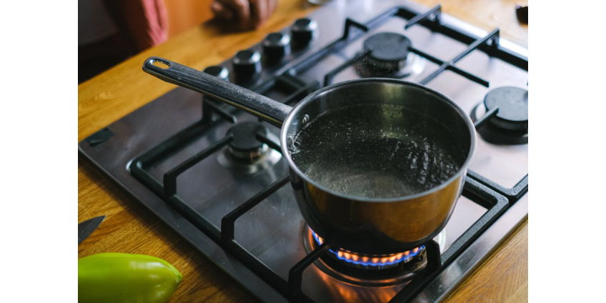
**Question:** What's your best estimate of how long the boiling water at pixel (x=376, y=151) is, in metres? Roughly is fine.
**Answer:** 0.16 m

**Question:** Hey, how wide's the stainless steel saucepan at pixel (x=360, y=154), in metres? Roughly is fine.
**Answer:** 0.15 m

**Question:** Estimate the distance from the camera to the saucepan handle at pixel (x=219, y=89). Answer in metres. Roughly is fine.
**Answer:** 0.80 m

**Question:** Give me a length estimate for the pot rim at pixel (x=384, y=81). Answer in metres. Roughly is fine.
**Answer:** 0.16 m

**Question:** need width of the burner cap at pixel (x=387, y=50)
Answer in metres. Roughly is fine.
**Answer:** 0.05 m

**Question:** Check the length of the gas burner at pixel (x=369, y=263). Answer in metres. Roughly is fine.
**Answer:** 0.11 m

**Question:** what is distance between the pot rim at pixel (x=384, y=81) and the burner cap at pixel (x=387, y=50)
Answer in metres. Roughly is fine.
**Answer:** 0.23 m

